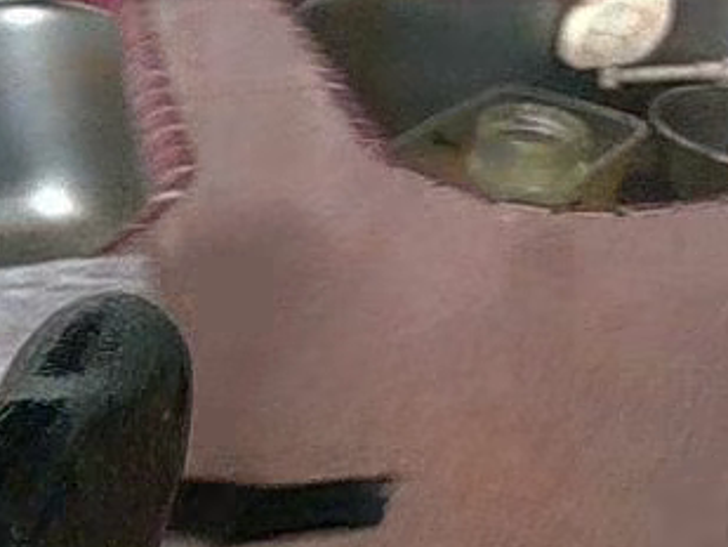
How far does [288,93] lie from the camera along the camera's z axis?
15.90 inches

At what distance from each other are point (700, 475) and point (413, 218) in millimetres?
134

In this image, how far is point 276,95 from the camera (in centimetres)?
40.2

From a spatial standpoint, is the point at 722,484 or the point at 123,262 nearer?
the point at 722,484

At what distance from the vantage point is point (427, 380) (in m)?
0.241

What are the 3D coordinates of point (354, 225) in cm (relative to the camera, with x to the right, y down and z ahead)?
(-0.3, -1.5, 30.8)

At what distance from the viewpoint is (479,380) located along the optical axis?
0.240 metres

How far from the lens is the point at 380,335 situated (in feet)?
0.847

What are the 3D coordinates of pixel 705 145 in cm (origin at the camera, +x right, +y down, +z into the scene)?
(22.6, -8.5, 61.6)

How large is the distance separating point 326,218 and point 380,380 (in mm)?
86

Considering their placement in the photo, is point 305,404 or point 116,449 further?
point 305,404

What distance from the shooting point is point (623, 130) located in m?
0.585

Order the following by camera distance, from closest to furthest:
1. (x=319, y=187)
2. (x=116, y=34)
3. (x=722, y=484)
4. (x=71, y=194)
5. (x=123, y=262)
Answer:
(x=722, y=484), (x=123, y=262), (x=319, y=187), (x=116, y=34), (x=71, y=194)

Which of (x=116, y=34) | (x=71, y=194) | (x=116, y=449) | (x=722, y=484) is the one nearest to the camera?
(x=116, y=449)

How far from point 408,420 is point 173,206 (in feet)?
0.438

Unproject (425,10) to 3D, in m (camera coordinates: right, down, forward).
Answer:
(0.037, -0.159, 0.577)

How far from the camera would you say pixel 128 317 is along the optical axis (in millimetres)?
96

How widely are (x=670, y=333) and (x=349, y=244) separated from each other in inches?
4.00

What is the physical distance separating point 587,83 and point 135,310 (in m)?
0.582

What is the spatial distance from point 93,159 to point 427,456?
15.22 inches

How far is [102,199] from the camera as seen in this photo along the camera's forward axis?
1.827 feet

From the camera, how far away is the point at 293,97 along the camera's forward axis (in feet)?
1.317
